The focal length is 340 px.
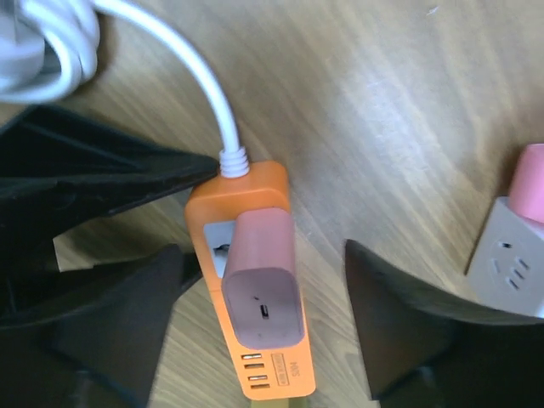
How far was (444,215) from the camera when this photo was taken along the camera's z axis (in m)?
0.188

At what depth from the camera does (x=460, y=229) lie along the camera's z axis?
0.192 meters

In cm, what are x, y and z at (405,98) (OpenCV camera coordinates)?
(6.1, -5.0, 15.5)

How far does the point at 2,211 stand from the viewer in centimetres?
8.6

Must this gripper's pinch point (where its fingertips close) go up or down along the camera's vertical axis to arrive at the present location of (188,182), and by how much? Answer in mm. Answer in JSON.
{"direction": "up", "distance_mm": 30}

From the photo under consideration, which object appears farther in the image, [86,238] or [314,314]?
[314,314]

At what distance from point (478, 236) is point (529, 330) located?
0.174 m

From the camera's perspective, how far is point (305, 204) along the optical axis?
0.186 m

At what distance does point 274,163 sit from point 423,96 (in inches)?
3.03

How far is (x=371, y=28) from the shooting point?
141 mm

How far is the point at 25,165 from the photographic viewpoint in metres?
0.125

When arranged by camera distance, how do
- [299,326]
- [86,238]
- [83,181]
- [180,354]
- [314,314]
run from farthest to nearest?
[180,354] > [314,314] > [86,238] > [299,326] > [83,181]

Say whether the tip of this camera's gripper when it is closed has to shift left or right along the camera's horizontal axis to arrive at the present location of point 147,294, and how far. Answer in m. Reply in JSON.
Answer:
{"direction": "left", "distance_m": 0.037}

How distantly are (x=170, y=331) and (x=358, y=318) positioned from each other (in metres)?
0.166

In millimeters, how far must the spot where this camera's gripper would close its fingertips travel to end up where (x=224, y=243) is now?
23

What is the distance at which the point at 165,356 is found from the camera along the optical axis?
0.849 feet

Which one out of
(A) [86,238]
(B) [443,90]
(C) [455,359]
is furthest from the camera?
(A) [86,238]

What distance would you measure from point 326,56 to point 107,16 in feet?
0.313

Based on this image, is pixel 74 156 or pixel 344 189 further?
pixel 344 189

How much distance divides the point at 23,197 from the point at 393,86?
5.81 inches

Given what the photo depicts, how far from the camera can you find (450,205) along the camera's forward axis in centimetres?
18.4

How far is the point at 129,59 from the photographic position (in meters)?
0.149

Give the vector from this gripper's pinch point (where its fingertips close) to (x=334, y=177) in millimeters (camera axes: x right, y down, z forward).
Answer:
(37, -35, 28)

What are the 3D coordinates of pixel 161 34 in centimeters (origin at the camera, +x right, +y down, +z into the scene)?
(-4.7, -7.3, 14.1)

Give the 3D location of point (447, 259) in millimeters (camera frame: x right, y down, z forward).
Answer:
(106, 32, 204)

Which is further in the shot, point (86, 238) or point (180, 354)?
point (180, 354)

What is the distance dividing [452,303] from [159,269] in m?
0.094
